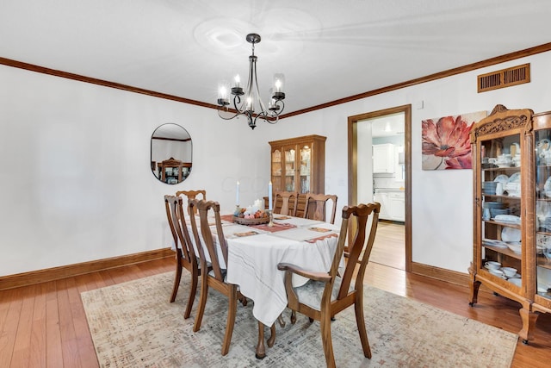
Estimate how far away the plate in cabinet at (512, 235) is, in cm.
233.8
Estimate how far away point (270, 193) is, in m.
2.245
